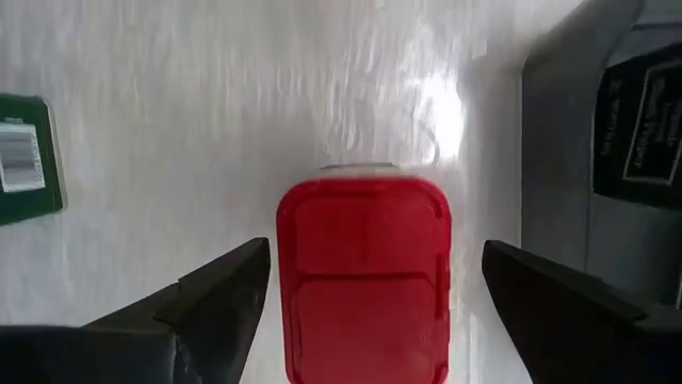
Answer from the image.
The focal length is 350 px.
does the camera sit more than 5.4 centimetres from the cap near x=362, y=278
Yes.
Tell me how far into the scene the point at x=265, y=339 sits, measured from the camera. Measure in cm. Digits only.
18.6
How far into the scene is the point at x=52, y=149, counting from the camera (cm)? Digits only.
17.3
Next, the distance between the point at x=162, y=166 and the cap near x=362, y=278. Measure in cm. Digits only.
14.0
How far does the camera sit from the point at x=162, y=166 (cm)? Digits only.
17.5
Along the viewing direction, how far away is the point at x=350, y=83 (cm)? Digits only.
16.5
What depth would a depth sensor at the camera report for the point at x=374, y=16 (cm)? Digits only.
16.0
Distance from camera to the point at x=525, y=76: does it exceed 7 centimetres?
Yes.
